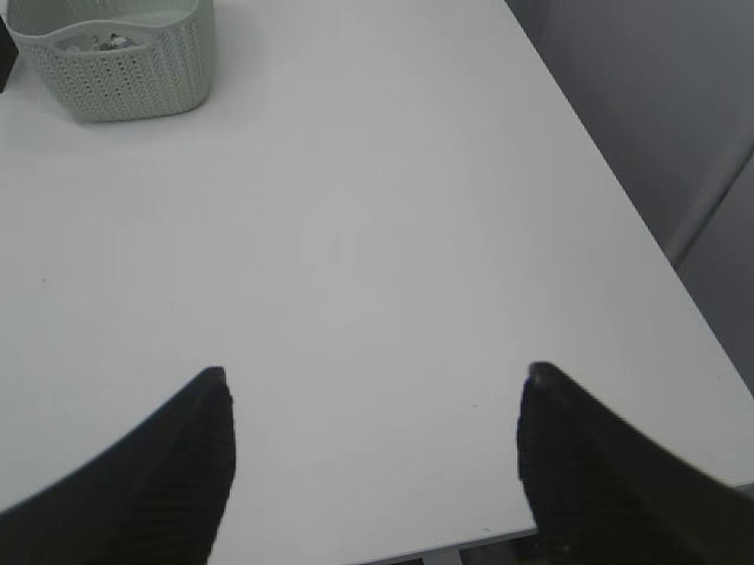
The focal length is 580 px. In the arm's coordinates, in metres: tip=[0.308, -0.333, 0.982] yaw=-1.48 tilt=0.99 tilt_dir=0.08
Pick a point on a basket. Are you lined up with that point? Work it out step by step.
Basket: at (158, 75)
Where the gripper would land if lowered vertically: (363, 530)
Offset right in the picture ~ -0.164 m
Offset up in the picture ~ 0.341 m
Picture right, in the arm's axes = (cos(yaw), sin(yaw)) = (cos(-1.48), sin(-1.48)) = (0.091, -0.996)
Picture up, in the arm's axes = (-sin(yaw), cos(yaw)) = (0.996, 0.091)
Move = offset right * picture right + offset up * picture up = -0.164 * (0.091, -0.996) + 0.341 * (0.996, 0.091) = (0.325, 0.194) m
New position = tip + move = (0.308, -0.333) + (0.325, 0.194) = (0.633, -0.139) m
Length of the move = sqrt(0.325**2 + 0.194**2) = 0.378 m
Lined up (within 0.02 m)? 0.378 >= 0.02, so no
